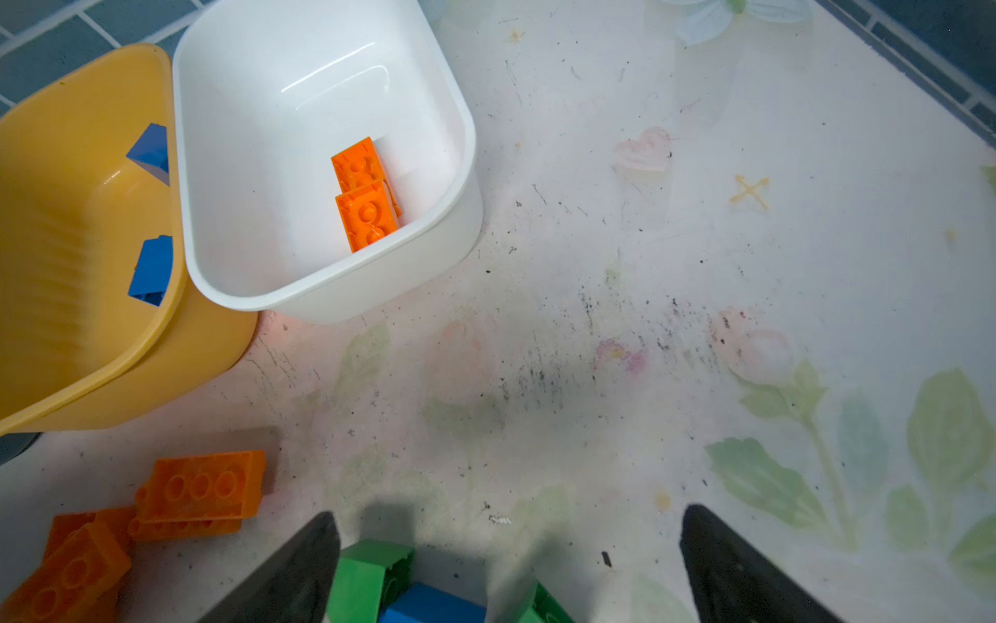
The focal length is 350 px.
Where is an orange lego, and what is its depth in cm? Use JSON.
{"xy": [195, 487], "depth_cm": 19.7}
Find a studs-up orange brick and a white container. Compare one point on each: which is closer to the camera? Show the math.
Studs-up orange brick: pixel (368, 213), depth ≈ 22.7 cm
White container: pixel (299, 76), depth ≈ 29.5 cm
Comparison: 22.7 < 29.5
Closer: studs-up orange brick
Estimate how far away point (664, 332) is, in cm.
19.7
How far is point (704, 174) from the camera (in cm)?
22.1
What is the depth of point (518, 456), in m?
0.191
